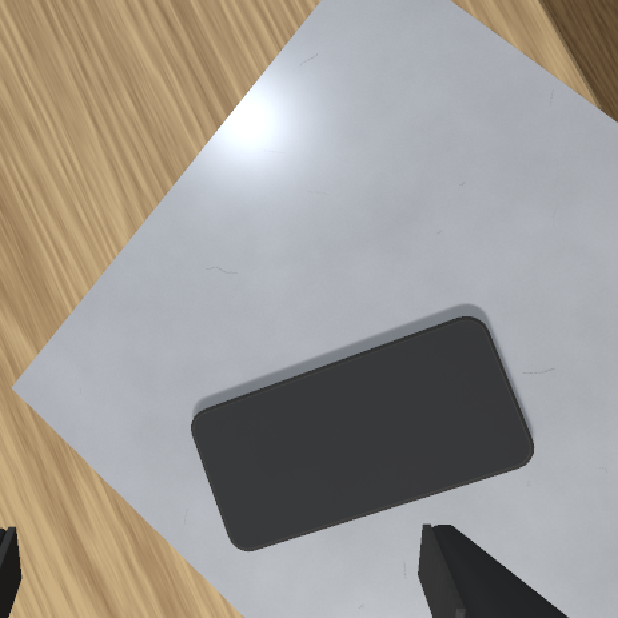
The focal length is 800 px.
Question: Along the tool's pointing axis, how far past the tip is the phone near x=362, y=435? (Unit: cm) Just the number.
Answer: 18.9

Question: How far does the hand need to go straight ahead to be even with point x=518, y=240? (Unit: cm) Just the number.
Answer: 21.2

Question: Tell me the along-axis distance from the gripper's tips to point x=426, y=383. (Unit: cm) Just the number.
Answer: 19.1

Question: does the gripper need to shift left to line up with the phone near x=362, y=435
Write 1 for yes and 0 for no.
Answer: 0

